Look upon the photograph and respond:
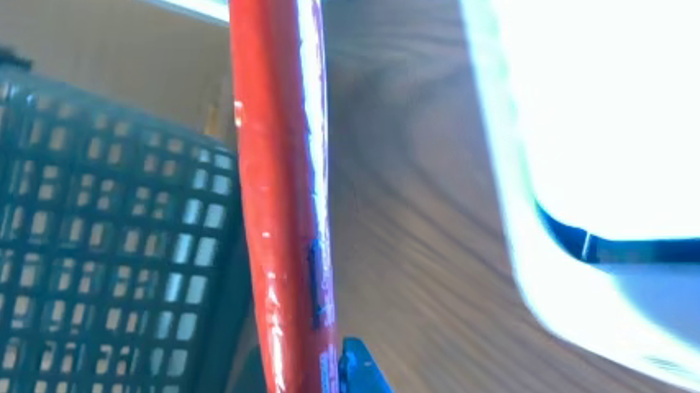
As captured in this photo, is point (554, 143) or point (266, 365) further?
point (554, 143)

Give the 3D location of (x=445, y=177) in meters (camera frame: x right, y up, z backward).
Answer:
(0.045, 0.009, -0.261)

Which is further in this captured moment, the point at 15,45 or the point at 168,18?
the point at 168,18

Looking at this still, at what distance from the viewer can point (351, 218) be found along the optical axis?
1.118 feet

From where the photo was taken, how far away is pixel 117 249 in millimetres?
429

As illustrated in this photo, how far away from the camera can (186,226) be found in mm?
453

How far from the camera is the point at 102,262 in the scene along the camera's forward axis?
0.426 m

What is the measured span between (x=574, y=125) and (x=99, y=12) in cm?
77.5

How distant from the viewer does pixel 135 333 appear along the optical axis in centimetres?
45.1

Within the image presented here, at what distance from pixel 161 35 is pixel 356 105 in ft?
1.872

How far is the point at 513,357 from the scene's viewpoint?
0.200 meters

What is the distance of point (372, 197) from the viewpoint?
321mm

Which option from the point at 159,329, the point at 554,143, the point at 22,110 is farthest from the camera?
the point at 159,329

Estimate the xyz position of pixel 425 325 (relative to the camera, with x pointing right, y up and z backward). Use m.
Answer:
(0.034, -0.059, -0.250)

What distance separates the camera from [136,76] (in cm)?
80.7

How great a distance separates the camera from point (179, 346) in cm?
47.3

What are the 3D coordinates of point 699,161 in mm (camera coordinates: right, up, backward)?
(96, 10, -156)

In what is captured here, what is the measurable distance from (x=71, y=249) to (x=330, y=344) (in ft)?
1.347

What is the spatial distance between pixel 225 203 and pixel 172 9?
488 mm

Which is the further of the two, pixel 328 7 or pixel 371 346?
pixel 328 7

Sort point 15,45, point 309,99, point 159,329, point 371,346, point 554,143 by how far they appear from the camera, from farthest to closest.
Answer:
1. point 15,45
2. point 159,329
3. point 371,346
4. point 554,143
5. point 309,99

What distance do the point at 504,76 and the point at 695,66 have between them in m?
0.082

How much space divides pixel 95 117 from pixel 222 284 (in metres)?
0.183
